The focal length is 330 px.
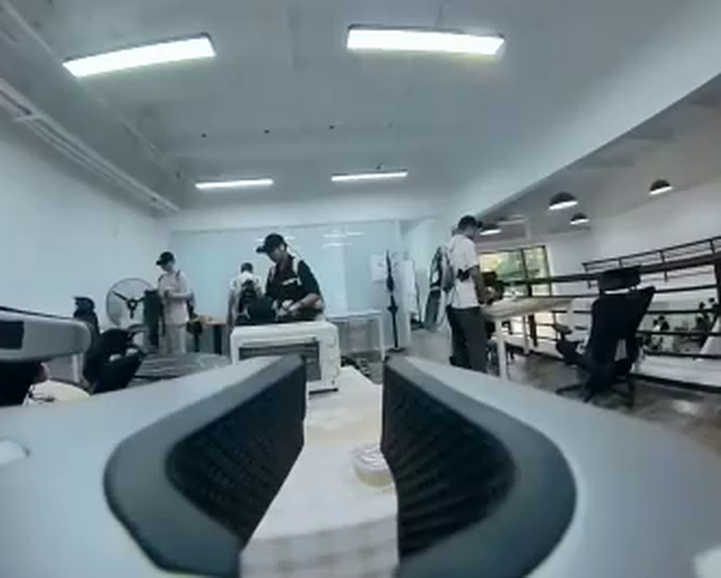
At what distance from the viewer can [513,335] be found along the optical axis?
175.67 inches

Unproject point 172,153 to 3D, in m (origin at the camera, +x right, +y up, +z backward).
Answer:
(-3.300, 2.226, -4.869)

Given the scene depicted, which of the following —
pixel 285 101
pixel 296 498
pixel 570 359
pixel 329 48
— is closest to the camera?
pixel 296 498

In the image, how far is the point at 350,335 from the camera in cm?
562.7

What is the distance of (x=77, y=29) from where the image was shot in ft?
6.154

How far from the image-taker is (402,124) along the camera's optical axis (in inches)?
191.72

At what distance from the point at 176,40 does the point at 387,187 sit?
15.592 ft

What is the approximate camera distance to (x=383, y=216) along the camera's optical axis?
19.531ft

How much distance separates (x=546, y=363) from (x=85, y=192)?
6146 mm

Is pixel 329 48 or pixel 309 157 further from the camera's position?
pixel 309 157

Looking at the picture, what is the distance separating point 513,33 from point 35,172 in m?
5.622

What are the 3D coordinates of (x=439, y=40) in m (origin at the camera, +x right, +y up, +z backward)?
(0.592, 1.700, -1.843)

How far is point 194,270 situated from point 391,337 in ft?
12.069

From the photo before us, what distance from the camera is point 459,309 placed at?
3.294 meters

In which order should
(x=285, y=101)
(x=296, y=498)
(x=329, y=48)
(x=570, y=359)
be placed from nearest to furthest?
(x=296, y=498)
(x=570, y=359)
(x=329, y=48)
(x=285, y=101)

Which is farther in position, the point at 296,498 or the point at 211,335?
the point at 211,335

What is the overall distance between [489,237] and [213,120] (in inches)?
212.85

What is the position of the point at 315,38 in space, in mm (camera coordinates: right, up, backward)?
(-445, 2529, -2694)

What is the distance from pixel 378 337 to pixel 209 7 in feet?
16.716

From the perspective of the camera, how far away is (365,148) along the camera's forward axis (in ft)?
18.329

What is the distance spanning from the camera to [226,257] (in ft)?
18.505

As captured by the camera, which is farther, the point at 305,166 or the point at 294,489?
the point at 305,166

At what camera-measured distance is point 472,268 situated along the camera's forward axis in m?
3.263
